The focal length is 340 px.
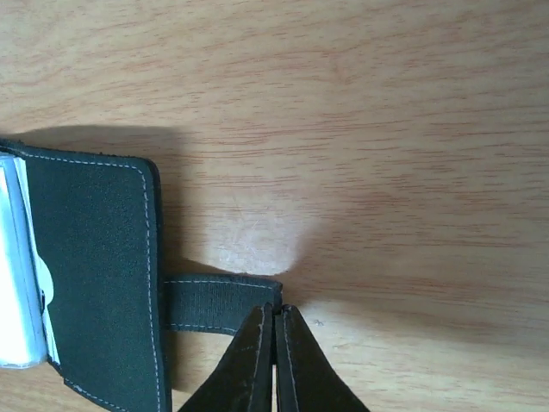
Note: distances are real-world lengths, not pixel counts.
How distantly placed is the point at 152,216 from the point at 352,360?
3.11 inches

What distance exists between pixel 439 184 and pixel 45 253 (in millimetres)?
141

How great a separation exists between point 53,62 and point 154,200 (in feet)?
0.229

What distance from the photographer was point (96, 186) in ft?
0.356

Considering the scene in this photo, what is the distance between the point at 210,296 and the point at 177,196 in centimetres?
3.7

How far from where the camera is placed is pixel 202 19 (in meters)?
0.099

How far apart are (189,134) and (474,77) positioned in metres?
0.082

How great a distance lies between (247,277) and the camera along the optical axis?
0.116 metres

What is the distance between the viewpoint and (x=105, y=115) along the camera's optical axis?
0.389 feet

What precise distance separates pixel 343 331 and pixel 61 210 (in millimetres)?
106

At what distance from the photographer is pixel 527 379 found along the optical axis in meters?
0.095

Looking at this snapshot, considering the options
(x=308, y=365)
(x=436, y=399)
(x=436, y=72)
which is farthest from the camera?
(x=436, y=399)

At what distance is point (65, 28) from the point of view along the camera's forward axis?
0.115 meters

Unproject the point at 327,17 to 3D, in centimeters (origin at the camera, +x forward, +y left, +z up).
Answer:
(8.9, -1.4, 5.0)

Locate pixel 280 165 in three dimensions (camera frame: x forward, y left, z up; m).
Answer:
(0.103, -0.002, 0.012)

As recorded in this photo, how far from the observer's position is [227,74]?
3.97 inches

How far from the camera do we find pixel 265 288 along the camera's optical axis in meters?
0.112

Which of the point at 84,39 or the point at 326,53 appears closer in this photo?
the point at 326,53

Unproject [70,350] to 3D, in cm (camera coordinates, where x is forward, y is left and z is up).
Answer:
(13.8, 8.4, -5.9)

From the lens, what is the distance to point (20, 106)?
0.131 m

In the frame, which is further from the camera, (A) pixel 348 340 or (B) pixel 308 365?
(A) pixel 348 340

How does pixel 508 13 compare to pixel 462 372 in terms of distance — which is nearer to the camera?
pixel 508 13

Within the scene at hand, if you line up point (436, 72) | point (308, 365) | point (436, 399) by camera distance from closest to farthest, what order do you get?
1. point (308, 365)
2. point (436, 72)
3. point (436, 399)
